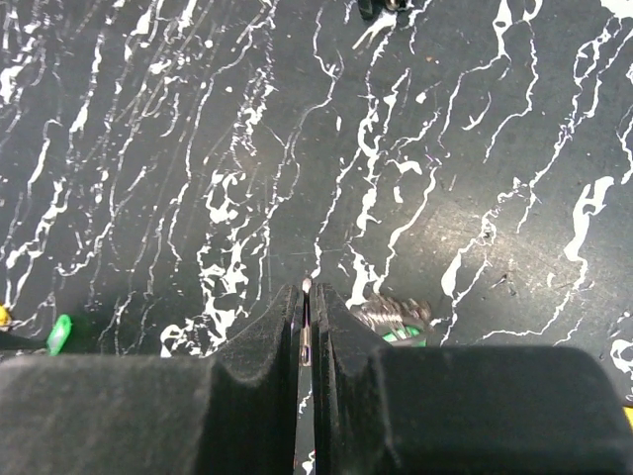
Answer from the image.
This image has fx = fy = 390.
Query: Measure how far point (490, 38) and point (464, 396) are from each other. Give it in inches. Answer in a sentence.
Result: The actual distance between point (490, 38) and point (464, 396) is close to 11.1 inches.
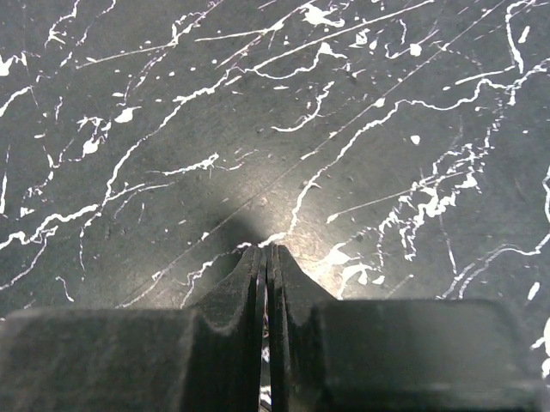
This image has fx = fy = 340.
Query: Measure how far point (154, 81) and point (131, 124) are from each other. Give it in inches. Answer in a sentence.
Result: The actual distance between point (154, 81) and point (131, 124) is close to 0.9 inches.
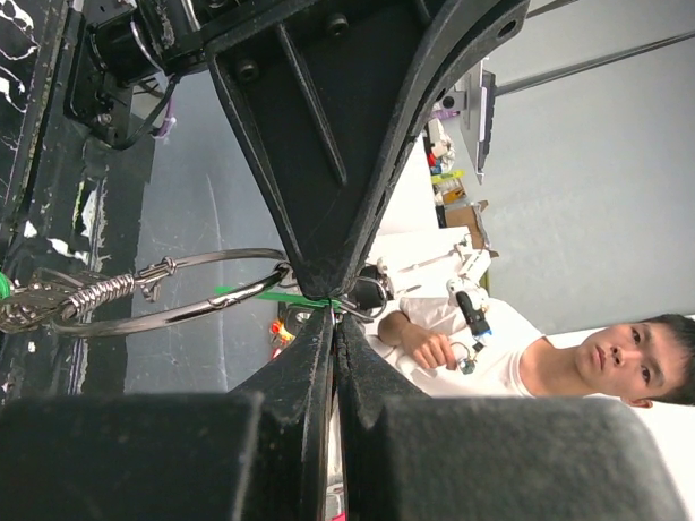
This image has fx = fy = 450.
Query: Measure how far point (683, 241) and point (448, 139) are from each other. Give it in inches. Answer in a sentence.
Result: The actual distance between point (683, 241) and point (448, 139) is close to 47.7 inches.
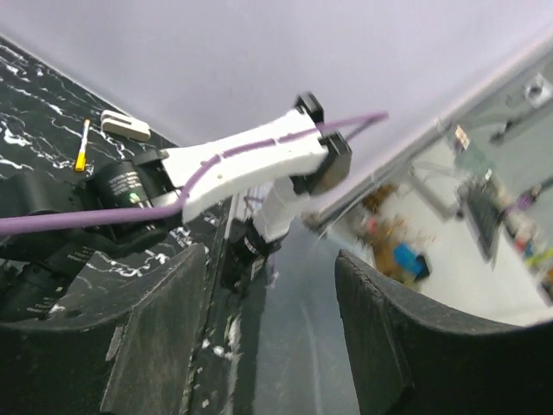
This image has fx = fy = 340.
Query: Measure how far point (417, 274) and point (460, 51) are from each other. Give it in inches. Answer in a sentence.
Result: The actual distance between point (417, 274) and point (460, 51) is close to 76.6 inches.
